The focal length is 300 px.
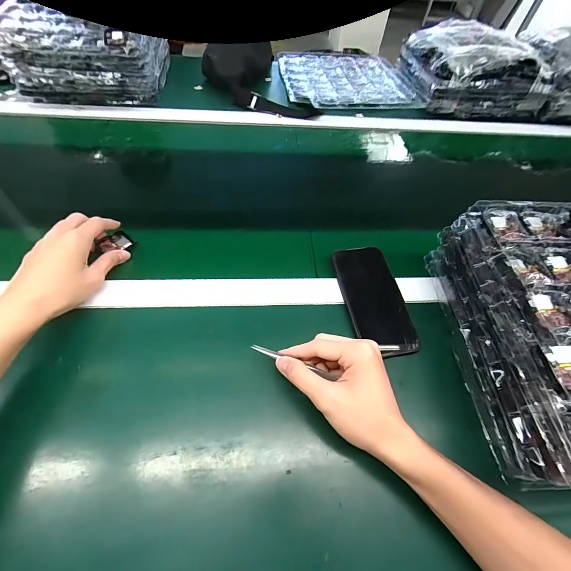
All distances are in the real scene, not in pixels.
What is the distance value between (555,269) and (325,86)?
0.60 m

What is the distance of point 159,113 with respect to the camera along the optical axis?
0.67 metres

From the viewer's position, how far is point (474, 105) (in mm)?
723

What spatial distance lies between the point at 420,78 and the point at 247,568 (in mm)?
946

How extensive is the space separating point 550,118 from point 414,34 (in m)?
0.40

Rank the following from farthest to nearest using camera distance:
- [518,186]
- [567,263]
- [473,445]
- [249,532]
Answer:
[518,186] → [473,445] → [567,263] → [249,532]

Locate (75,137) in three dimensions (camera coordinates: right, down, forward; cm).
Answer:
(-47.7, -33.6, 69.0)

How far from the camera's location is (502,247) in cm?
32.7

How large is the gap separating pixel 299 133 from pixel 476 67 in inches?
15.98

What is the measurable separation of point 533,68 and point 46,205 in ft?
5.03

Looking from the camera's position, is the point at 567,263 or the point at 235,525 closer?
the point at 235,525

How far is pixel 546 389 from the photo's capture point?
0.839ft

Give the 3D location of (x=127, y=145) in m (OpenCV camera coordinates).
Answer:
(-0.377, -0.335, 0.726)

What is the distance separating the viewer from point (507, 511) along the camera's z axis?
0.831 ft

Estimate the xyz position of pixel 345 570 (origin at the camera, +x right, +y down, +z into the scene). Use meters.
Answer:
(0.052, 0.246, 0.262)

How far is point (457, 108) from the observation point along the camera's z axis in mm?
730

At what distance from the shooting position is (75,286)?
34.3 centimetres

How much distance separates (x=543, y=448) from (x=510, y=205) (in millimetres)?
255

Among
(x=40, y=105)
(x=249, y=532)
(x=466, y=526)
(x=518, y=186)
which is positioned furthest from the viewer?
(x=518, y=186)

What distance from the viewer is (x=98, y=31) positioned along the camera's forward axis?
58.8cm

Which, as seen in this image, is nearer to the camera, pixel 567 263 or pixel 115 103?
pixel 567 263

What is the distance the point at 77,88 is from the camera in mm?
615
